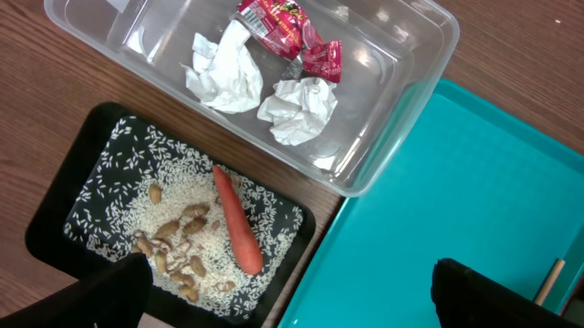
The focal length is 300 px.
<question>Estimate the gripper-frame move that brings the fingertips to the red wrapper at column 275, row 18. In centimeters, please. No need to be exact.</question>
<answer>You'd move 2 centimeters to the left, 7 centimeters up and 28 centimeters forward.</answer>
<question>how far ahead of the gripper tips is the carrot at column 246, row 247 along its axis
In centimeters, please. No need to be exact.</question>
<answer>About 18 centimeters.</answer>
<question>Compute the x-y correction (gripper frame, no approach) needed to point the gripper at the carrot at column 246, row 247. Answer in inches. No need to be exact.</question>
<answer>To center the carrot at column 246, row 247 on the tool axis, the gripper moves 2 inches to the left and 6 inches down.</answer>
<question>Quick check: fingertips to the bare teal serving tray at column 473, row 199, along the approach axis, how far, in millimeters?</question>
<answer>That'd be 241 millimeters.</answer>
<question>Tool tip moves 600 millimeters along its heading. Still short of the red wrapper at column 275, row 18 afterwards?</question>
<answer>no</answer>
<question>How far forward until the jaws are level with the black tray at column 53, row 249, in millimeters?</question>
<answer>I'd say 193 millimeters.</answer>
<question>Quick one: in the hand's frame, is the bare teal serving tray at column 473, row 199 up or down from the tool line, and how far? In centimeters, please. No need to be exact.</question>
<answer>Move 13 centimeters down.</answer>
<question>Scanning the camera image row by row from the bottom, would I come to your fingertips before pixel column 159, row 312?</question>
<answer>No.</answer>
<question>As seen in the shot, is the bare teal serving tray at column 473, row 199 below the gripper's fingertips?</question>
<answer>No.</answer>
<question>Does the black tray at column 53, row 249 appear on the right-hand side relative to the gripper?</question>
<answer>no</answer>
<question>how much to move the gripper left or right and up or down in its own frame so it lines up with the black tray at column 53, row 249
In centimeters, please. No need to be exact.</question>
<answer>To center the black tray at column 53, row 249 on the tool axis, the gripper moves 28 centimeters to the left and 17 centimeters down.</answer>
